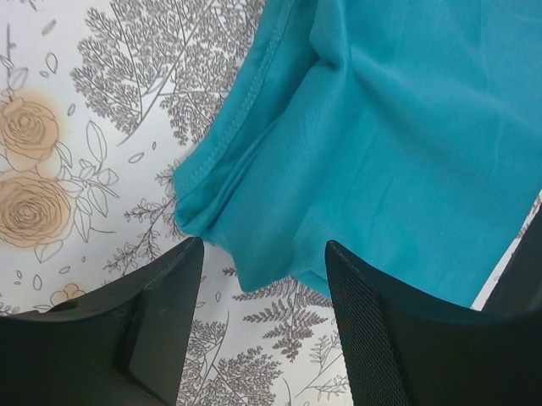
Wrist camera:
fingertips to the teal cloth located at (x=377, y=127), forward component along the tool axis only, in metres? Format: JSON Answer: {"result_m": 0.059}
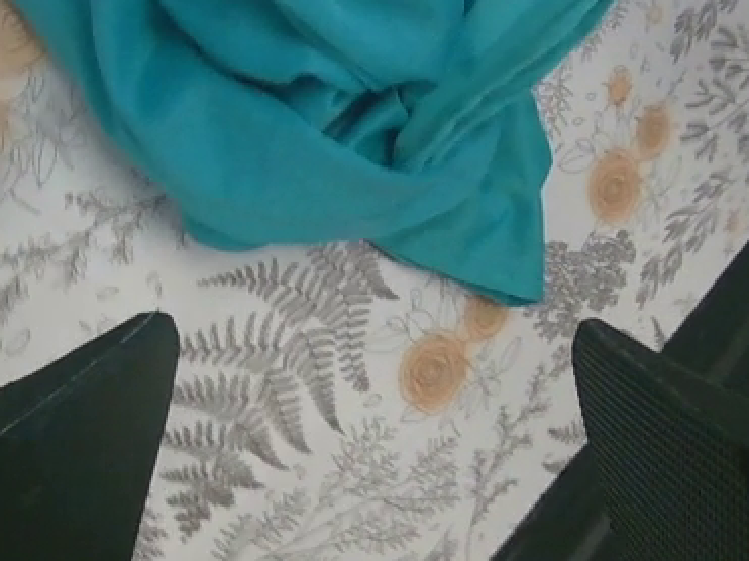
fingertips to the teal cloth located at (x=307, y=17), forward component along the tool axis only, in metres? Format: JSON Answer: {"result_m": 0.117}
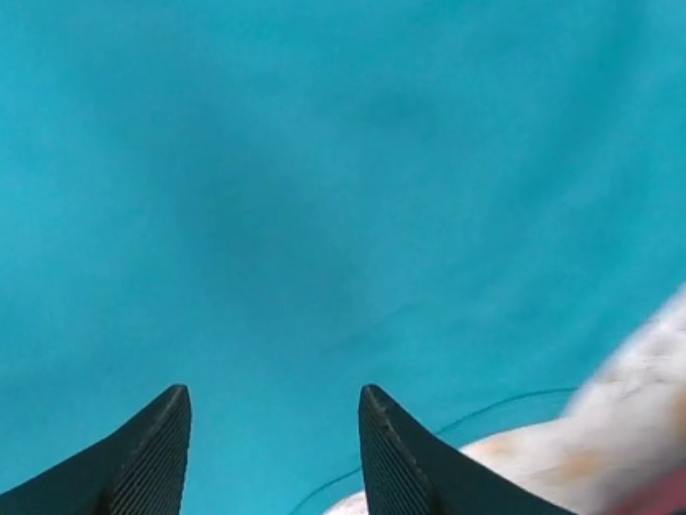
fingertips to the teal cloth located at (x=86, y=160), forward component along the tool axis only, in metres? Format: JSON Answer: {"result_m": 0.141}
